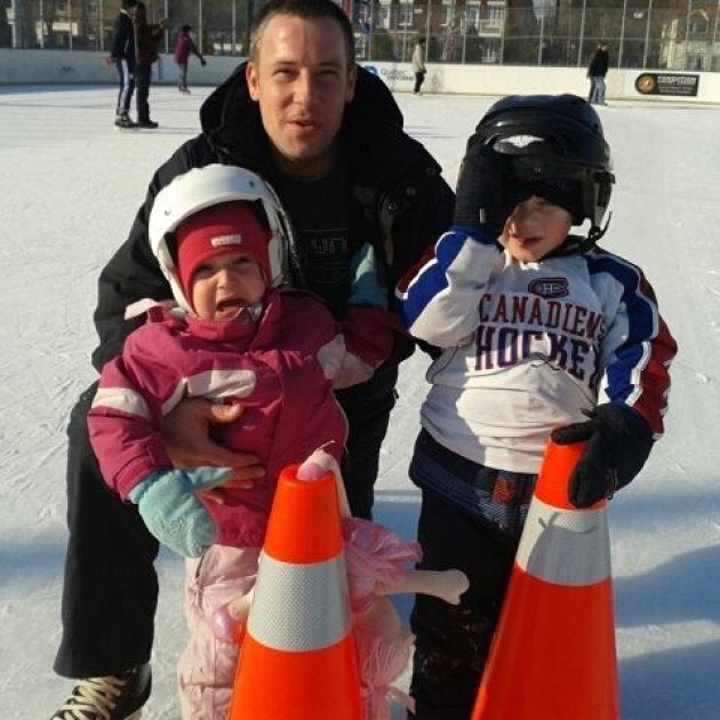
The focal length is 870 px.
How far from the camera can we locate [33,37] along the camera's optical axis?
2694 cm

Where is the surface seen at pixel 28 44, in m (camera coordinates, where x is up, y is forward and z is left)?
(9.68, 26.62, 10.17)

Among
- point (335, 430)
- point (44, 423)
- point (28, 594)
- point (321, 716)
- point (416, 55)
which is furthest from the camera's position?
point (416, 55)

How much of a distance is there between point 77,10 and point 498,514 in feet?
101

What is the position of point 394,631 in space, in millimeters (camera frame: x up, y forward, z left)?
(-463, 1482, -59)

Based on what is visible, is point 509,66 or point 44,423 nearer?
point 44,423

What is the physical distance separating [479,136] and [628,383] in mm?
527

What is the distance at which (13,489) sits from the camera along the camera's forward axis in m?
2.47

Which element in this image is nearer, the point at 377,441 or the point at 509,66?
the point at 377,441

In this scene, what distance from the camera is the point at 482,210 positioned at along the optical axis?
1508mm

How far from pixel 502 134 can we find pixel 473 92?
30503 mm

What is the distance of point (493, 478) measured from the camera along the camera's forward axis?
1661 mm

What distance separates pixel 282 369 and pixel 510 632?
2.02 feet

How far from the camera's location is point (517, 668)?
1528 millimetres

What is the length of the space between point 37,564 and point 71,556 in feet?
1.67

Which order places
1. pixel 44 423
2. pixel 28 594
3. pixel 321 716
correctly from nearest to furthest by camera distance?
pixel 321 716, pixel 28 594, pixel 44 423

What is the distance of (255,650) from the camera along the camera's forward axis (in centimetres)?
131

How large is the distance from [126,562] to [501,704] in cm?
77

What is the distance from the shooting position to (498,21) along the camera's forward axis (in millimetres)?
30875

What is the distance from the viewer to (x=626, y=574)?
221cm

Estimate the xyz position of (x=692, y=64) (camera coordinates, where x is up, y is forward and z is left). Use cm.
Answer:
(985, 2900, -1107)

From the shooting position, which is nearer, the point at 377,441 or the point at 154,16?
the point at 377,441

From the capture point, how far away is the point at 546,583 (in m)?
1.50
